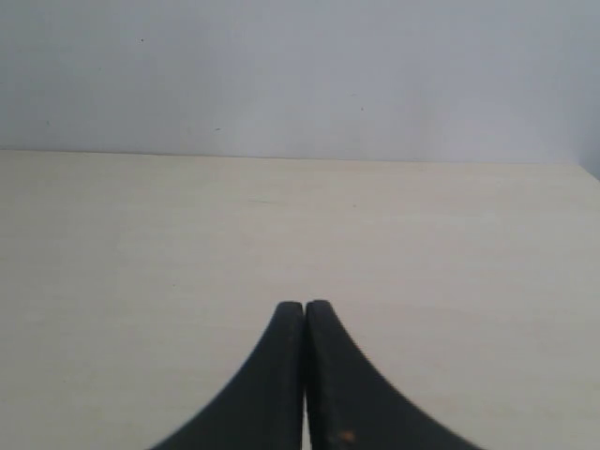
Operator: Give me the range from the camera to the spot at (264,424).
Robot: 6.7 centimeters
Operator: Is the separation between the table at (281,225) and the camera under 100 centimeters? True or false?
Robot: True
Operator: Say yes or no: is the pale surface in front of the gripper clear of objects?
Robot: Yes, the surface is clear of objects.
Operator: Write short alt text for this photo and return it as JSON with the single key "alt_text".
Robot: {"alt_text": "A dark gripper pointing over a bare, pale surface with a plain wall behind it."}
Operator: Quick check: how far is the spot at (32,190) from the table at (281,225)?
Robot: 32.2 centimeters
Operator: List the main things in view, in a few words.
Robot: dark gripper, pale flat surface, plain wall
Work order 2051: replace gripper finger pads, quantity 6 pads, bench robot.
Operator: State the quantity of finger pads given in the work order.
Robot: 6 pads
